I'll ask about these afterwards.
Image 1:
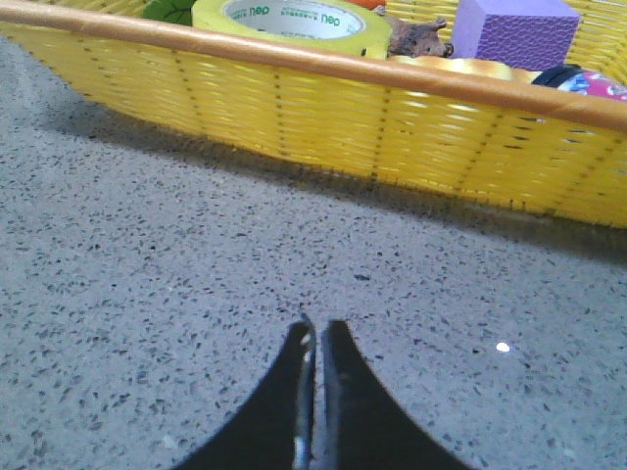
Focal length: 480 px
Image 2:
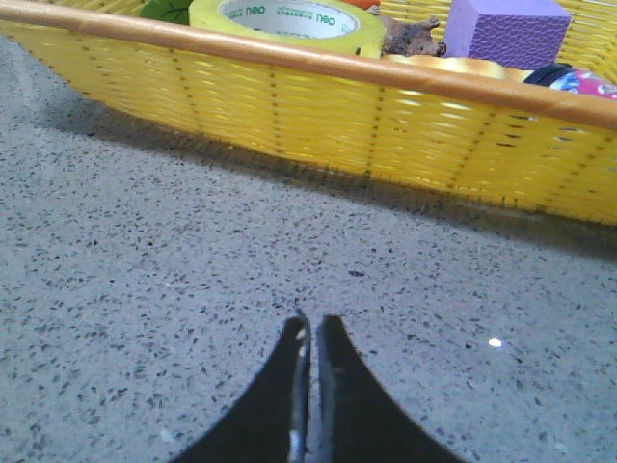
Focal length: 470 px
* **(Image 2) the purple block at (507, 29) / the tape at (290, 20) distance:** 0.139 meters
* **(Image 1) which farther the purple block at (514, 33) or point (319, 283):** the purple block at (514, 33)
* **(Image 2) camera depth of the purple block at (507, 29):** 0.303 meters
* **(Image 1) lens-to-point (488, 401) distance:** 0.151 meters
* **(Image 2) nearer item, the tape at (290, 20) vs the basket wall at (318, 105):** the basket wall
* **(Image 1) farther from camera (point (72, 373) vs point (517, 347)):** point (517, 347)
